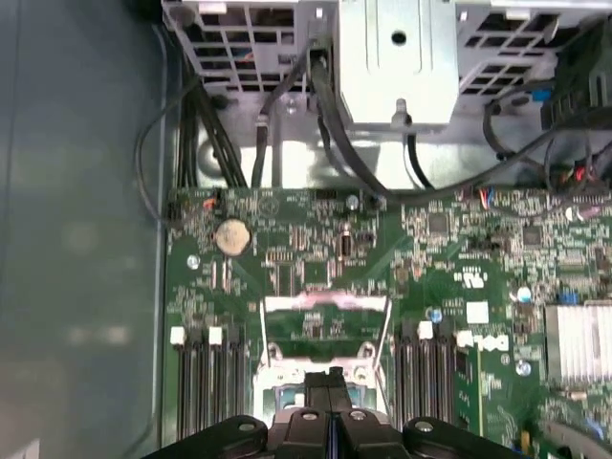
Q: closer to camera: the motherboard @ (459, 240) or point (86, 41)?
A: Point (86, 41) is closer.
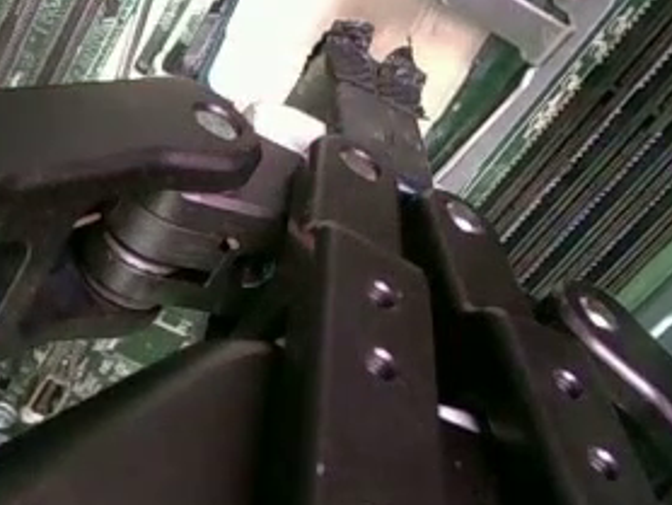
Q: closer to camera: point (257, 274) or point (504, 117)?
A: Point (257, 274) is closer.
